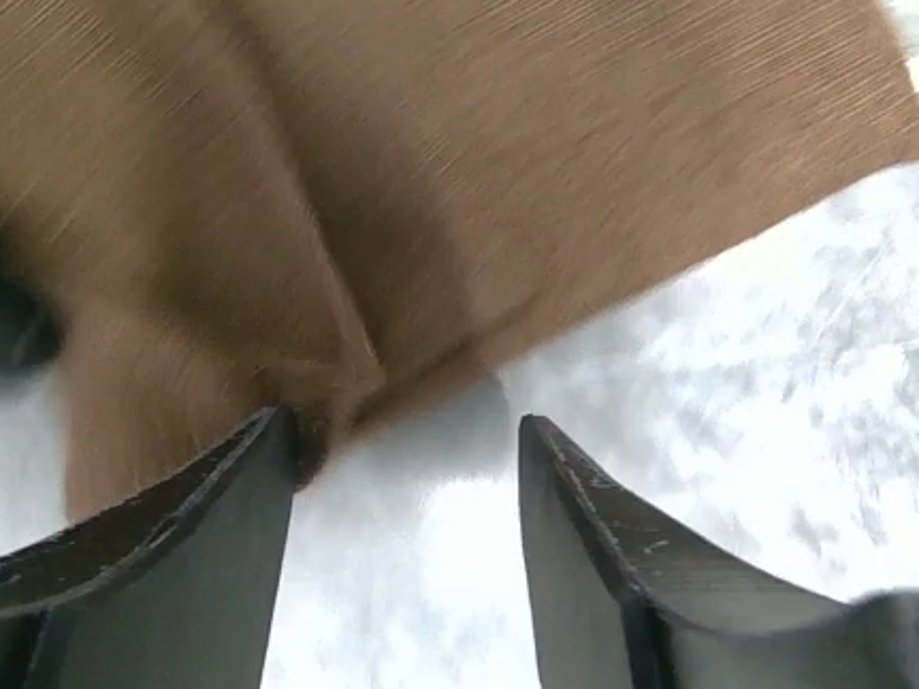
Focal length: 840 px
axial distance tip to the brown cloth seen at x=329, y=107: 0.046 m.
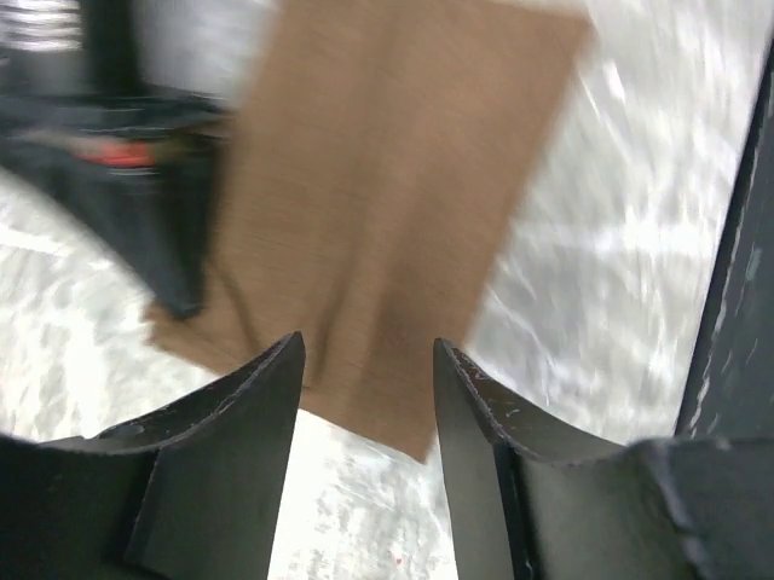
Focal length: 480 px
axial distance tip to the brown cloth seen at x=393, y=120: 0.148 m.
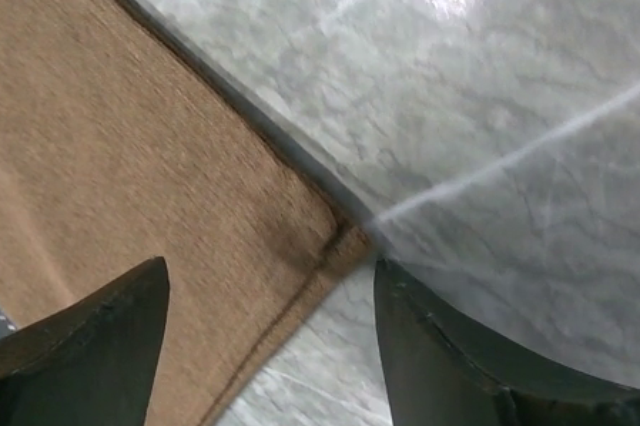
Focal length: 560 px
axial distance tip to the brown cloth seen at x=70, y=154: 0.069 m.
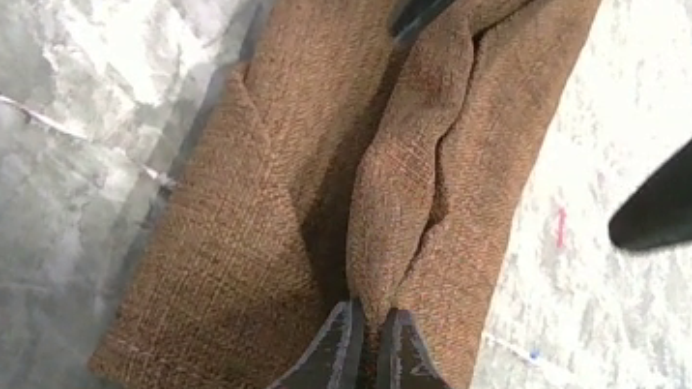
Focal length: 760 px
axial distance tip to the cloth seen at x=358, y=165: 0.046 m.
